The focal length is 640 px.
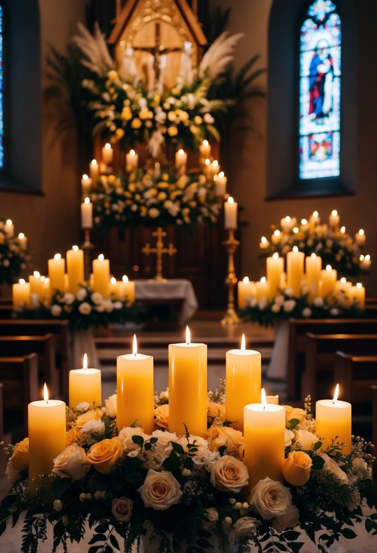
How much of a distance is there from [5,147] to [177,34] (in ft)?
9.44

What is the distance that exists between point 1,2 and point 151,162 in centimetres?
324

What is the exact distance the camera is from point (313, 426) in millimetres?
1743

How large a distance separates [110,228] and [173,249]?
2.67 feet

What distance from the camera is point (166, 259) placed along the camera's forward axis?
8.86m

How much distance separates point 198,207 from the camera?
752 cm

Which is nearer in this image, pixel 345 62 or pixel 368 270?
pixel 368 270

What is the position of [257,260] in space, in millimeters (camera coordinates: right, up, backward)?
(1020, 233, -9531)

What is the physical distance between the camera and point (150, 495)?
1.37m

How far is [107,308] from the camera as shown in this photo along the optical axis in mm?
5160

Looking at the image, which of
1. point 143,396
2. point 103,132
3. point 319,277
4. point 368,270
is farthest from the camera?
point 103,132

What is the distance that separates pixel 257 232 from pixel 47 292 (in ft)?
16.0

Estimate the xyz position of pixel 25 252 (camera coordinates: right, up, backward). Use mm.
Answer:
(-1816, 271, -7160)

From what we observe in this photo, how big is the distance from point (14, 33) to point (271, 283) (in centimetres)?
569

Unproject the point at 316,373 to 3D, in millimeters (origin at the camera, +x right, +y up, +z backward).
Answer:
(915, -690, -4582)

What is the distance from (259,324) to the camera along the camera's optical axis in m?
5.66

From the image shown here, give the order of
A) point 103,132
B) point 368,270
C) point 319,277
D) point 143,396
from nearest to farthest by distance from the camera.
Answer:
point 143,396 → point 319,277 → point 368,270 → point 103,132

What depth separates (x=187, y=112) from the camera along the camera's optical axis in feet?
26.8

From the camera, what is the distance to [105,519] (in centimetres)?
146

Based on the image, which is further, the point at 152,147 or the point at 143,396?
the point at 152,147

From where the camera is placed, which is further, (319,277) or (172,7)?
(172,7)

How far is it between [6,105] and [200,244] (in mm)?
3387

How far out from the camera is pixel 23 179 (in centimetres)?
898
